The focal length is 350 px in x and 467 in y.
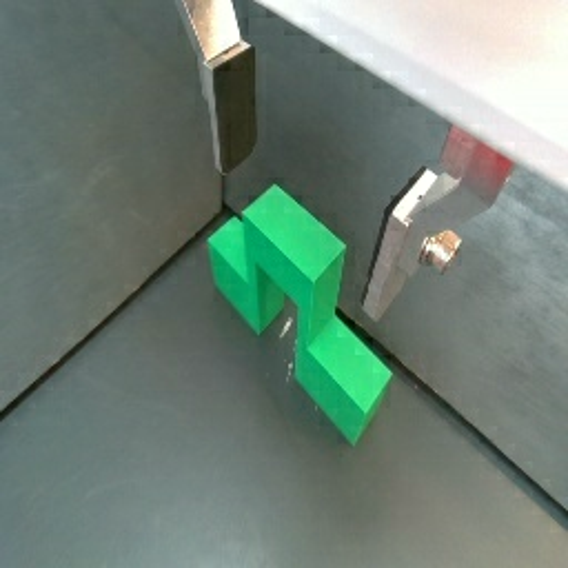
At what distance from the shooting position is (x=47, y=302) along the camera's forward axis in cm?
27.1

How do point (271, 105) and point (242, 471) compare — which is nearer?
point (242, 471)

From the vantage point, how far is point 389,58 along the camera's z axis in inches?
2.81

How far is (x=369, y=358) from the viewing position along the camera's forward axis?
0.775 ft

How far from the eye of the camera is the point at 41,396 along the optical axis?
0.884 feet

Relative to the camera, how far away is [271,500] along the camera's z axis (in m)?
0.236

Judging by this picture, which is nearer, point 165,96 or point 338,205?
point 338,205

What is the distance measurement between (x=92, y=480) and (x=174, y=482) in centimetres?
5.8

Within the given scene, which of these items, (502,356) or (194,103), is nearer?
(502,356)

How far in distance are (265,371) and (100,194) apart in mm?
178

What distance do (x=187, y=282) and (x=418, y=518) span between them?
0.766 ft

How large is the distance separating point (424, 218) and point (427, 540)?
0.634ft

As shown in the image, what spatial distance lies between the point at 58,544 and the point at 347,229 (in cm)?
26.9

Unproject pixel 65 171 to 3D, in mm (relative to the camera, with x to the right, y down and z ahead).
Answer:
(-170, -69, 277)

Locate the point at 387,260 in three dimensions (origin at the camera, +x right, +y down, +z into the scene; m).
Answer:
(0.038, -0.007, 0.119)

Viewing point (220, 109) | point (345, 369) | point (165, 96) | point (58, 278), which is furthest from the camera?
point (165, 96)

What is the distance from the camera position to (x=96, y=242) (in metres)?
0.291

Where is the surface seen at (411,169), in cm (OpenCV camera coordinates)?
(10.6, -6.9, 27.2)

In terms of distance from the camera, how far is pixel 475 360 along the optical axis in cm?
25.0

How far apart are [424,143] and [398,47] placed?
0.729ft

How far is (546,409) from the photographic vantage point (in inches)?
9.06

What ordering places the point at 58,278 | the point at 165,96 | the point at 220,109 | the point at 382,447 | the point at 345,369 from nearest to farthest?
the point at 220,109 → the point at 345,369 → the point at 382,447 → the point at 58,278 → the point at 165,96

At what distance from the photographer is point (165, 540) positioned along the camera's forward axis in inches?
8.82
